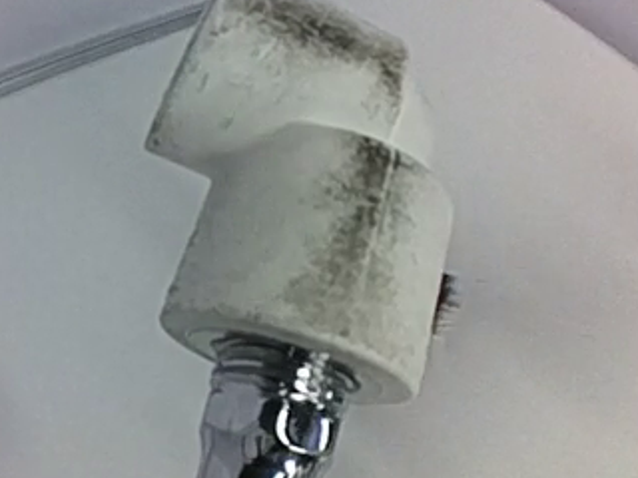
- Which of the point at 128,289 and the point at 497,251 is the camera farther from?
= point at 497,251
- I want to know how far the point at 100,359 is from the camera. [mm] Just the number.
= 363
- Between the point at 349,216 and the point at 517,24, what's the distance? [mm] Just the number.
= 724
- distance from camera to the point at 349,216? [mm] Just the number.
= 85
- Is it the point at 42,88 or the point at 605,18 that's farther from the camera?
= point at 605,18
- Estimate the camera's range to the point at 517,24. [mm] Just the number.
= 730
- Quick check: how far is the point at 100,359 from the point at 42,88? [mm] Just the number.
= 238
